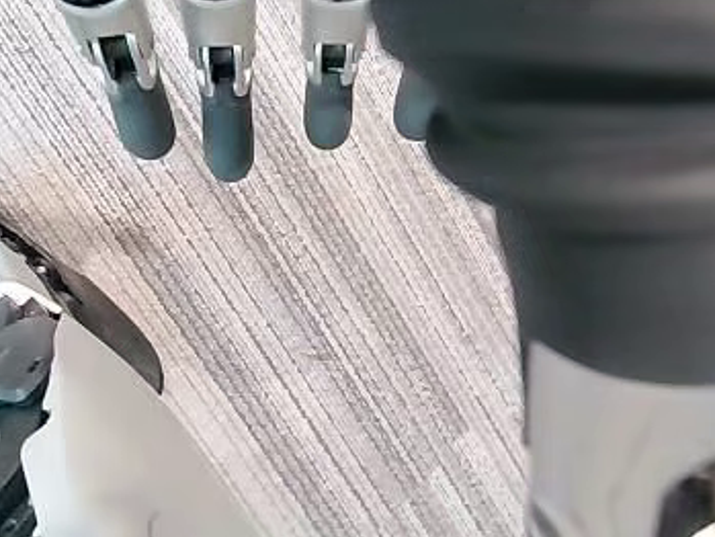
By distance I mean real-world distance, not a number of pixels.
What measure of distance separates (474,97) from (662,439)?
0.039 metres

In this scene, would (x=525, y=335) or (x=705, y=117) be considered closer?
(x=705, y=117)

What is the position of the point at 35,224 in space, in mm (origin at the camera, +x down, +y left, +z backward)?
(-32, 232, -424)

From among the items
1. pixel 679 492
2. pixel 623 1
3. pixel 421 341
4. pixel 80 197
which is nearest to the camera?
pixel 623 1

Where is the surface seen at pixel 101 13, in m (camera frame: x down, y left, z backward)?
(-0.054, 0.054, -0.125)

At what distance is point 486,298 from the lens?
0.606 meters

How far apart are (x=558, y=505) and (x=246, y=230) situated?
1.451ft

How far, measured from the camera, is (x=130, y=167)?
455 mm

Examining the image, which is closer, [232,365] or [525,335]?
[525,335]

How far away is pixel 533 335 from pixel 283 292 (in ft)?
1.477

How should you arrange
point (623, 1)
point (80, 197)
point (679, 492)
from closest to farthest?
point (623, 1) → point (679, 492) → point (80, 197)

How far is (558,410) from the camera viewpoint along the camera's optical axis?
0.070 m

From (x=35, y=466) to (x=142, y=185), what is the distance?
1.264 feet

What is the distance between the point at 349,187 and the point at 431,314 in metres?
0.139

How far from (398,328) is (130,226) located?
25.0cm

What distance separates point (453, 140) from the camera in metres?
0.062

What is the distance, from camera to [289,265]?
20.28 inches

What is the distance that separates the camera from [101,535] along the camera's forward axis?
3.17 inches

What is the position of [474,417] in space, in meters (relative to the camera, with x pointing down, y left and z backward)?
(0.138, -0.107, -0.596)

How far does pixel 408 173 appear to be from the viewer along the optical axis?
1.867 feet

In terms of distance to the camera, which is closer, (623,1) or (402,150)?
(623,1)

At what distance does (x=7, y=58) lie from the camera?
0.420 metres

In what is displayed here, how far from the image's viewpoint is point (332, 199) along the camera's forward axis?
53.4 cm
